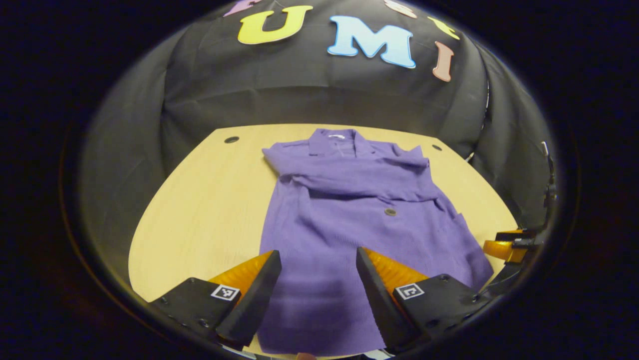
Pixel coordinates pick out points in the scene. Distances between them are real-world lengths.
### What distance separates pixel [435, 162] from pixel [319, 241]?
approx. 0.538 metres

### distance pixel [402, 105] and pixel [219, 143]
approx. 0.828 metres

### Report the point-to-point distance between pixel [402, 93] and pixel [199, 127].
approx. 1.051 metres

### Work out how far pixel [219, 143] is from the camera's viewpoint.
approx. 0.511 metres

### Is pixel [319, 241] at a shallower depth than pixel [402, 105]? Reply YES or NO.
YES

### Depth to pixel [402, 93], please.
approx. 0.560 metres

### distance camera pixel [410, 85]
approx. 0.516 metres

